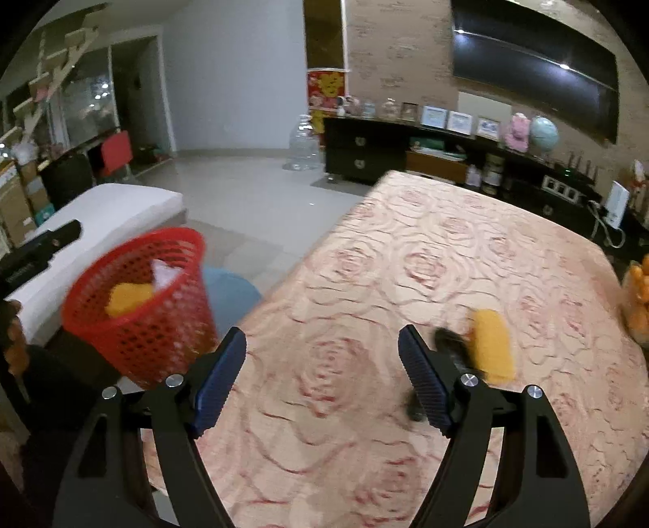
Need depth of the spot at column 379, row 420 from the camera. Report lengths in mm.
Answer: 170
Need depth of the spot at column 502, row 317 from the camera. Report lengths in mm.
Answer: 239
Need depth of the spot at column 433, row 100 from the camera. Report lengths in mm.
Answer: 1259
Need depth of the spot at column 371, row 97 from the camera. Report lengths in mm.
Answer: 1458
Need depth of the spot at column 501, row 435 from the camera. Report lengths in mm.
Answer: 138
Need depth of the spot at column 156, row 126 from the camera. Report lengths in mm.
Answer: 2783
